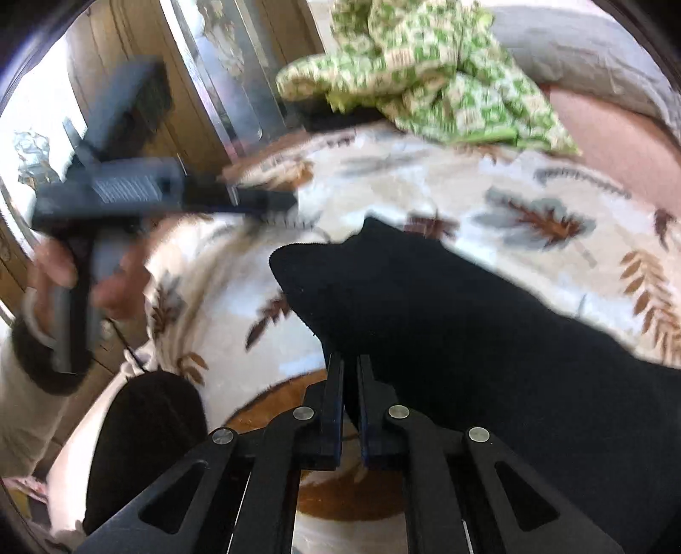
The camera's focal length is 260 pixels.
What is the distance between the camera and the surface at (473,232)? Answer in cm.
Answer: 23.3 cm
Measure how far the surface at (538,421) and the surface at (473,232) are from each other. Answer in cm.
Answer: 18.6 cm
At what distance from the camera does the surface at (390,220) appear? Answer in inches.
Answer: 10.4 in
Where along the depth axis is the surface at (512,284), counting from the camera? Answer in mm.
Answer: 173 mm
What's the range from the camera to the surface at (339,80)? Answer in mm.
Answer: 399 mm
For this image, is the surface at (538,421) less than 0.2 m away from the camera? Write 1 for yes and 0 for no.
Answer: 1
